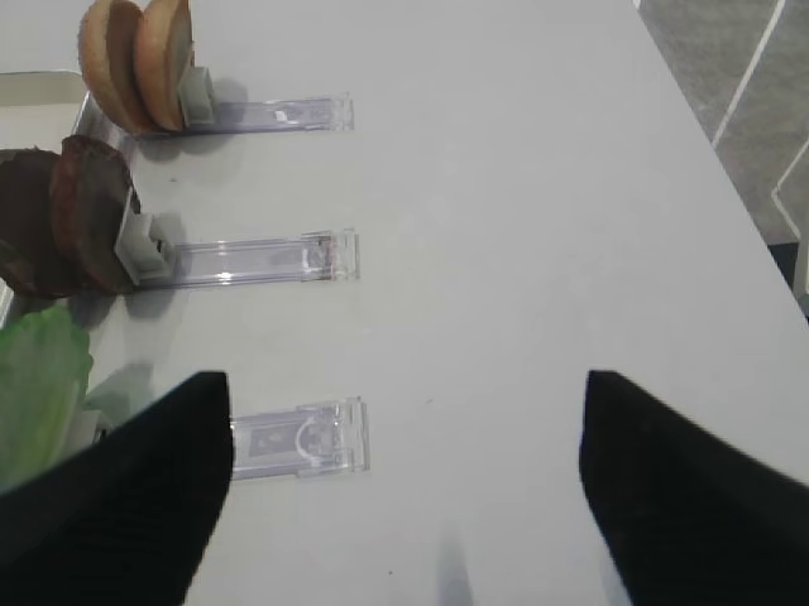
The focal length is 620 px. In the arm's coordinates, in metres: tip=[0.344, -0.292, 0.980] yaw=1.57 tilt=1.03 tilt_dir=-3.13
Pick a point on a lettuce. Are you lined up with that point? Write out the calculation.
Lettuce: pixel (38, 379)
Going straight down, the gripper lands: below the image
Gap right in the image ≈ -0.164 m
Gap up in the image ≈ 0.079 m
Image right, in the arm's axes = (cos(yaw), sin(yaw)) = (cos(1.57), sin(1.57)) = (0.001, 1.000)
Image up, in the arm's axes = (-sin(yaw), cos(yaw)) = (-1.000, 0.001)
Move = gap right · image right + gap up · image up = -0.164 · (0.001, 1.000) + 0.079 · (-1.000, 0.001) = (-0.079, -0.164) m
Target = tip + move = (0.344, -0.292) + (-0.079, -0.164) = (0.265, -0.456) m
Length of the move = √((-0.079)² + (-0.164)²) = 0.182 m
Lined up (within 0.02 m)? 0.182 ≥ 0.02, so no
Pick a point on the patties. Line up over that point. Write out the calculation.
Patties: pixel (70, 220)
Going straight down, the gripper lands: below the image
Gap right in the image ≈ -0.174 m
Gap up in the image ≈ 0.166 m
Image right, in the arm's axes = (cos(yaw), sin(yaw)) = (cos(1.57), sin(1.57)) = (0.001, 1.000)
Image up, in the arm's axes = (-sin(yaw), cos(yaw)) = (-1.000, 0.001)
Move = gap right · image right + gap up · image up = -0.174 · (0.001, 1.000) + 0.166 · (-1.000, 0.001) = (-0.166, -0.174) m
Target = tip + move = (0.344, -0.292) + (-0.166, -0.174) = (0.178, -0.466) m
Length of the move = √((-0.166)² + (-0.174)²) = 0.240 m
Lined up to begin with (within 0.02 m)? 0.240 ≥ 0.02, so no
